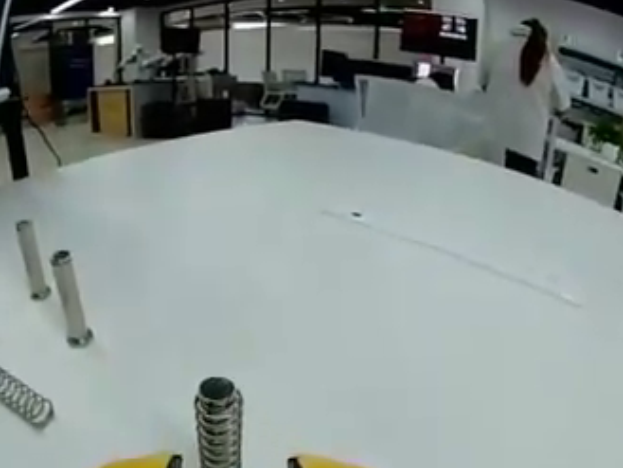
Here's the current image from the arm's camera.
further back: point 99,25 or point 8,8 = point 99,25
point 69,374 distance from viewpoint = 0.18 m
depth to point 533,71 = 1.84 m
